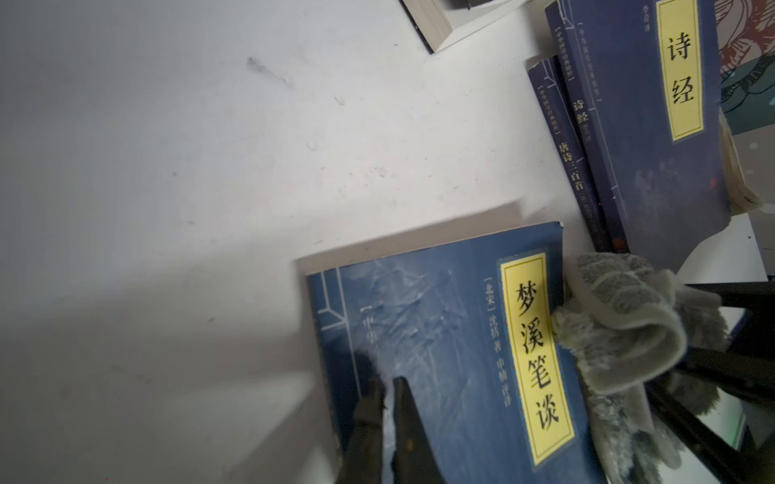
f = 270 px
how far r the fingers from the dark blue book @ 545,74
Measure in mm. I'd put it at 199 mm.
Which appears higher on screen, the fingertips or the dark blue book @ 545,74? In the photo, the dark blue book @ 545,74 appears higher than the fingertips.
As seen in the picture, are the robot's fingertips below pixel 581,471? No.
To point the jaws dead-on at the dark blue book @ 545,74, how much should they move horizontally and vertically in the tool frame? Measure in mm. The gripper should go 104 mm to the right and 97 mm up.
